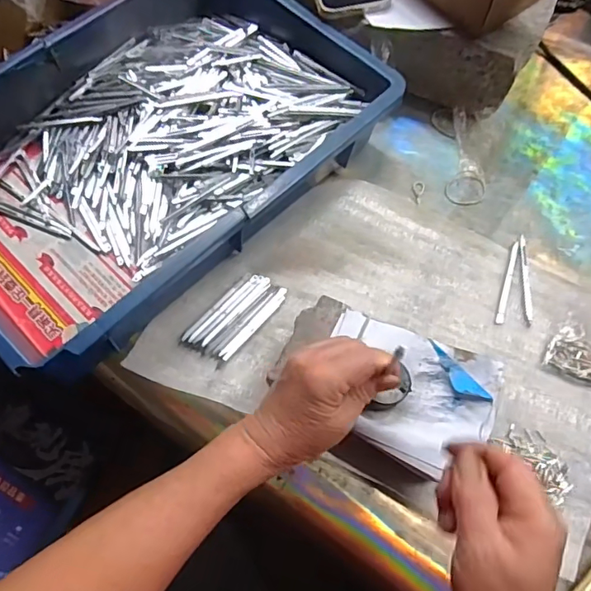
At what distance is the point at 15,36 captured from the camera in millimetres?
566

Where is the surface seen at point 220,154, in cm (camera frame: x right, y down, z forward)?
(-7.4, -13.3, 49.4)

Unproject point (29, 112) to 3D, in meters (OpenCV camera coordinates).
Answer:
(-0.272, -0.185, 0.507)

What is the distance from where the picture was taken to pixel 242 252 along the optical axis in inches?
19.16

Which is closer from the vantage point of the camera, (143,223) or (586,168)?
(143,223)

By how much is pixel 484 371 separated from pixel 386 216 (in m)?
0.171

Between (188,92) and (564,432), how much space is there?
46.7cm

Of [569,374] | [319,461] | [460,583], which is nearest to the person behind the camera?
[460,583]

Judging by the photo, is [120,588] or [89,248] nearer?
[120,588]

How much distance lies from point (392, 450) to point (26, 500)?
1.645ft

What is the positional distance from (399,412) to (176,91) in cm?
37.9

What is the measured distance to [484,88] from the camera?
1.805ft

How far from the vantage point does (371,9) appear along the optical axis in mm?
528

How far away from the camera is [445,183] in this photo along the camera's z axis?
0.544 m

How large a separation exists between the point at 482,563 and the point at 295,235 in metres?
0.313

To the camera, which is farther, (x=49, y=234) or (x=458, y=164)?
(x=458, y=164)

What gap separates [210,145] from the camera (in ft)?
1.618

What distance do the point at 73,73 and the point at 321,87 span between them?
253 mm

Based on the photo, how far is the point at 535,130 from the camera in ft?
1.884

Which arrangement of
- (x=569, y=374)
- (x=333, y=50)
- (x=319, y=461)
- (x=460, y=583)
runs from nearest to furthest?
1. (x=460, y=583)
2. (x=319, y=461)
3. (x=569, y=374)
4. (x=333, y=50)

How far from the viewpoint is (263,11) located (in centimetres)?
55.0

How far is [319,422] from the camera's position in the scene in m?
0.325

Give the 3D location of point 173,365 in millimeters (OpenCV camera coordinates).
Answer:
(-108, 62, 435)
